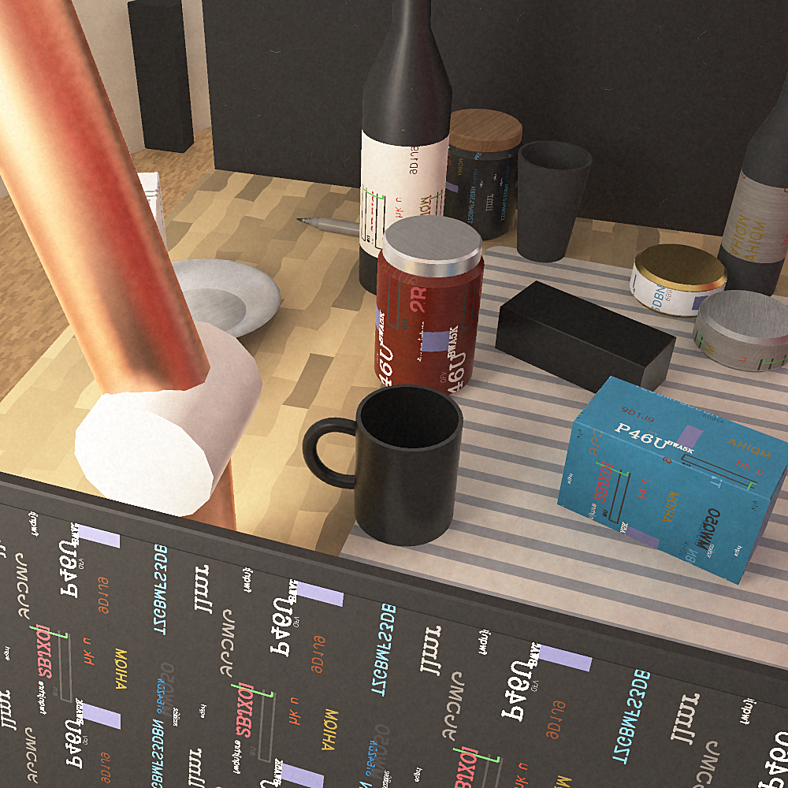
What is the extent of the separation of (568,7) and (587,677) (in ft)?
2.66

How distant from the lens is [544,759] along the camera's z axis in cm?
33.9

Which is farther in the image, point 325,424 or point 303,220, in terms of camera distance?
point 303,220

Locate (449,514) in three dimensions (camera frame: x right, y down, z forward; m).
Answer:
(0.038, 0.082, 0.653)

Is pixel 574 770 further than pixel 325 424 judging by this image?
No

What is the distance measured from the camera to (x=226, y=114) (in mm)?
1114

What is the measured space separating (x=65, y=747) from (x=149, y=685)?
59mm

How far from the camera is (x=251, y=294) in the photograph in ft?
2.88

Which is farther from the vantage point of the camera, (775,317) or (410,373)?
(775,317)

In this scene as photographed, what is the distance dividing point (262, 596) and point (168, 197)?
2737mm

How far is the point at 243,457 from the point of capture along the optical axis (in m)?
0.71

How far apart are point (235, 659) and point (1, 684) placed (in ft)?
0.37

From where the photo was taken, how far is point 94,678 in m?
0.39

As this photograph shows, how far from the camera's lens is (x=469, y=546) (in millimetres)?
649

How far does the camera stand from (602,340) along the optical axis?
775mm

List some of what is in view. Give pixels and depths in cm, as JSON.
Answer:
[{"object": "jar", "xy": [428, 302], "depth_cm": 71.4}]

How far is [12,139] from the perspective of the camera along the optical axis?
1.279 feet

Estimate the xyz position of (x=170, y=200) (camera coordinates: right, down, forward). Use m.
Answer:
(-0.672, -0.582, 2.908)
